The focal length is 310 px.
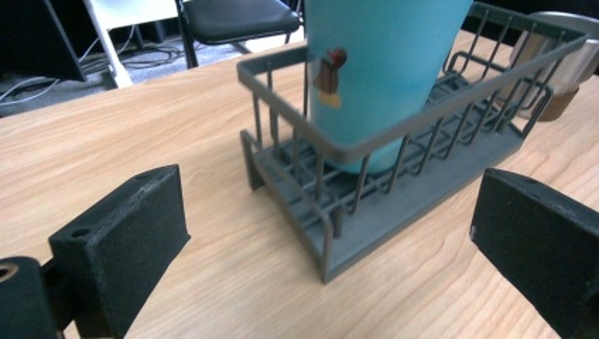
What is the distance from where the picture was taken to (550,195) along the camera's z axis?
69 millimetres

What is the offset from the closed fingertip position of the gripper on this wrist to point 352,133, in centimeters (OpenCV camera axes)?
(1.9, -2.7, 5.1)

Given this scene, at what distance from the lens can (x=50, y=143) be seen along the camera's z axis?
0.914ft

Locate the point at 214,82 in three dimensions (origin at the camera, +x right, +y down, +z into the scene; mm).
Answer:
(-103, -104, 367)

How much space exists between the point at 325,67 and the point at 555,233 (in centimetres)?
11.3

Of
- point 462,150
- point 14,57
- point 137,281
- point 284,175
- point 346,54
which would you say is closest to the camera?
point 137,281

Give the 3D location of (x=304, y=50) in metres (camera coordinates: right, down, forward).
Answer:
(0.003, -0.073, 0.188)

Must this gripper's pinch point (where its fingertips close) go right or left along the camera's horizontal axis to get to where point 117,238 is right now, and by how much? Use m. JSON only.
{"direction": "left", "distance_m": 0.046}

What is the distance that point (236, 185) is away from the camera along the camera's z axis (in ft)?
0.802

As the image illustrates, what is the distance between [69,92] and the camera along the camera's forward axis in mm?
1504

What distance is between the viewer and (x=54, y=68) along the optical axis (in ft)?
4.377

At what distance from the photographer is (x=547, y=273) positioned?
0.067 m

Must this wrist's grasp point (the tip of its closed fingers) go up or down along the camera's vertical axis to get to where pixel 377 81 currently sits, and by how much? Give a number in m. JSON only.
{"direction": "up", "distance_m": 0.048}

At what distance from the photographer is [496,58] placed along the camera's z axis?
0.428 metres

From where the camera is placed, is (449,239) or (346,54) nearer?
(346,54)

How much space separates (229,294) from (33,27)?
5.188 ft

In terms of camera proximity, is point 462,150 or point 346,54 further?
point 462,150

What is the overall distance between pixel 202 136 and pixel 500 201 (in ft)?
0.851

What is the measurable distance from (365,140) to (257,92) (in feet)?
0.211

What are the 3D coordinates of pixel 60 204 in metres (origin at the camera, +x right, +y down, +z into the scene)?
(-0.180, 0.026, 0.228)

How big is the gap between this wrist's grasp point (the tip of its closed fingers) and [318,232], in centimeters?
7.9

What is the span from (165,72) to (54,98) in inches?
20.76

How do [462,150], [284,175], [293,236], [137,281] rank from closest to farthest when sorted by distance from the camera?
[137,281], [284,175], [293,236], [462,150]

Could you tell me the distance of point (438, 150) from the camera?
0.788 feet

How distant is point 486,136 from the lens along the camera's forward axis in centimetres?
26.5

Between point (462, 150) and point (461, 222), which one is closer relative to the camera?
point (461, 222)

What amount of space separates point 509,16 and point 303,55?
0.184 metres
